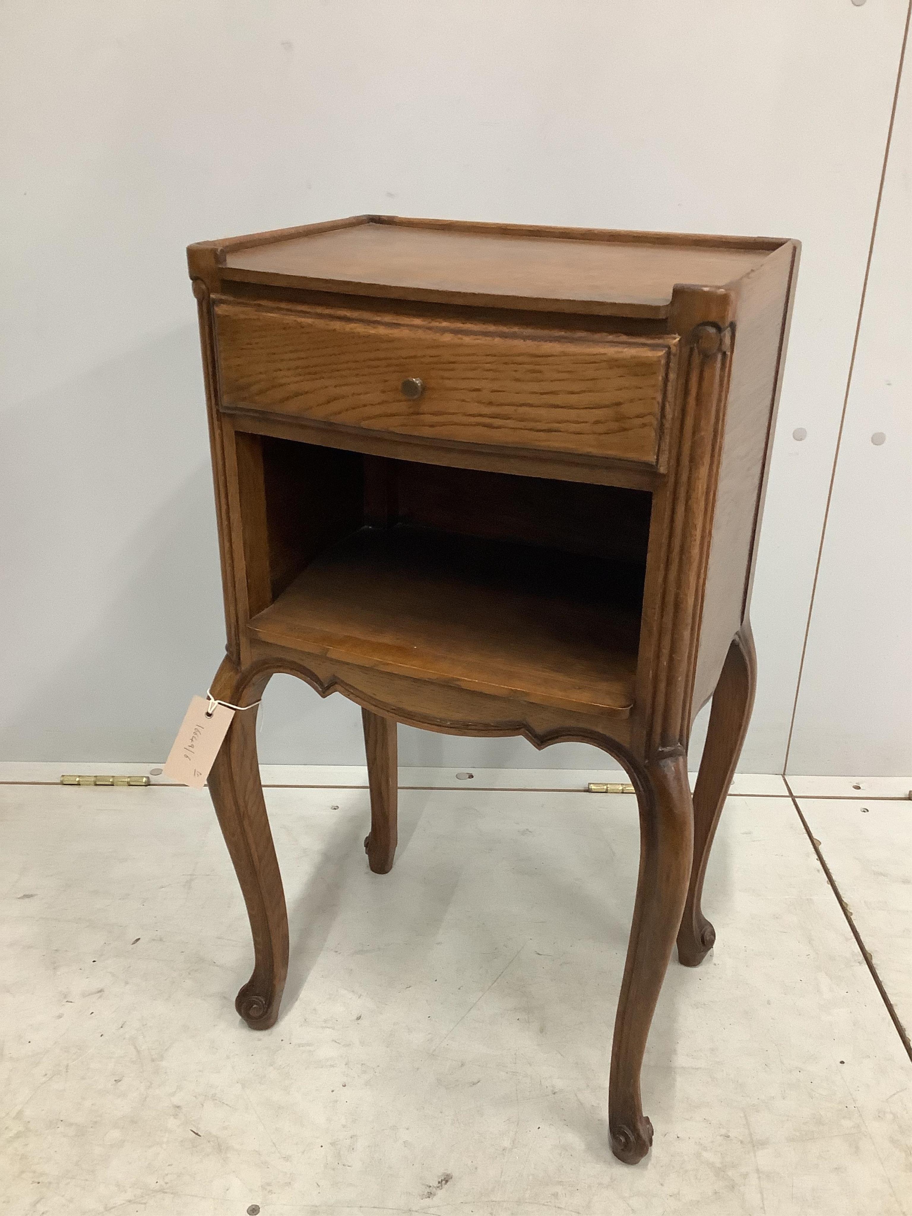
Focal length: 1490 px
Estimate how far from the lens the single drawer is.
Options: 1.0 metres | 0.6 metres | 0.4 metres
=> 1.0 metres
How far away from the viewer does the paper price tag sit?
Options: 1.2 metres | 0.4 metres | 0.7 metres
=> 1.2 metres
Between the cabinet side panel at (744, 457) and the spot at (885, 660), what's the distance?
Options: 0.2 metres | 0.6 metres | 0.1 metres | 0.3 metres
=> 0.6 metres
